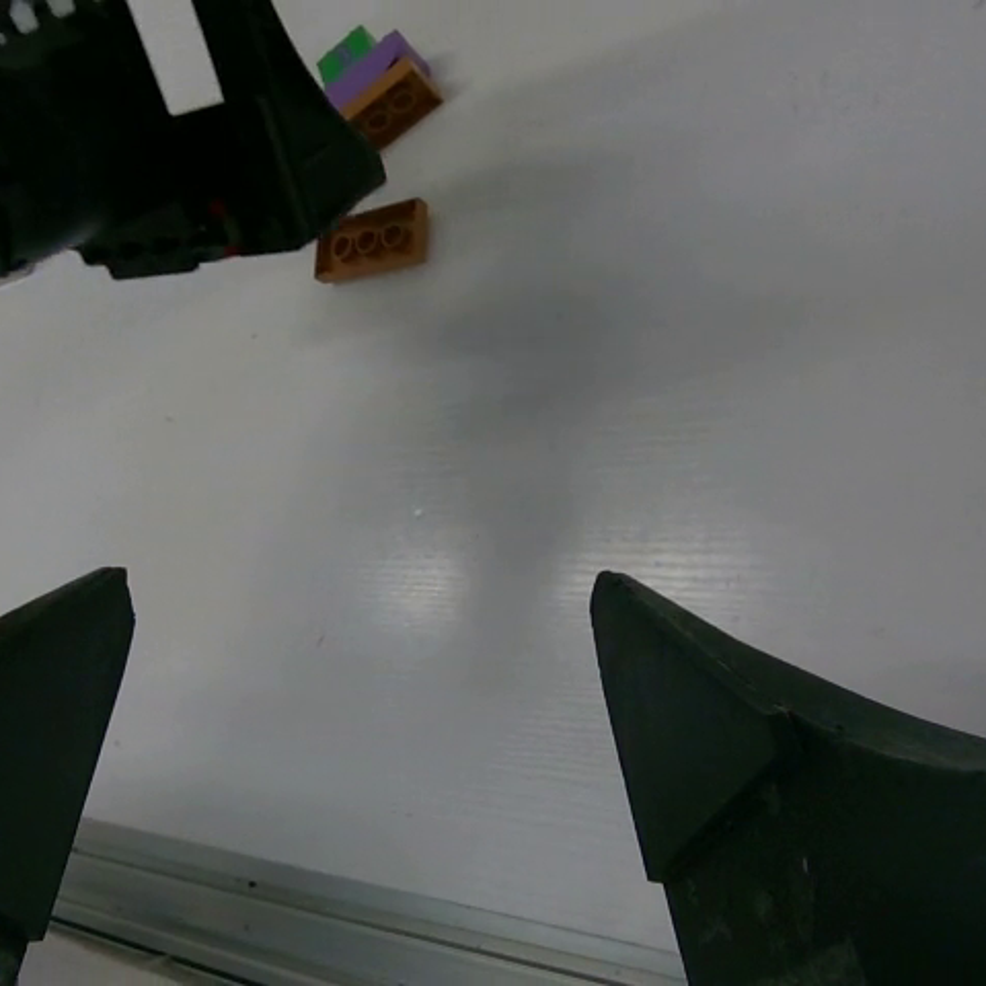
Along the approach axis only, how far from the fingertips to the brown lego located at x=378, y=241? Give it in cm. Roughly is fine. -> Approx. 28 cm.
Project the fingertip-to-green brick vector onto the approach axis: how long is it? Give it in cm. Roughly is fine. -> 36 cm more.
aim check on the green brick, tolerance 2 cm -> No.
